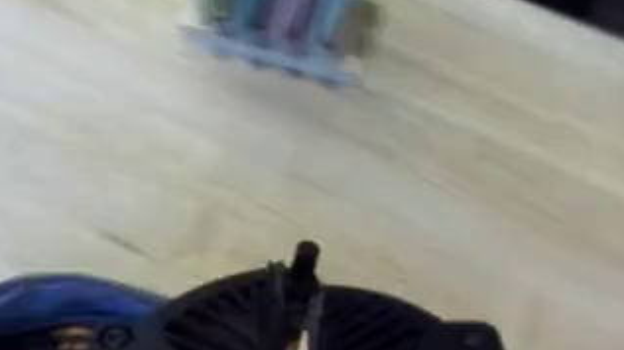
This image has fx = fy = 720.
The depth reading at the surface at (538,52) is 0.559 m.
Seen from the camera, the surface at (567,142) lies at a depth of 0.518 m.
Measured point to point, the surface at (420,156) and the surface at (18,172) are 0.266 m apart.
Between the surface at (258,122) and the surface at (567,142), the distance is 0.219 m.
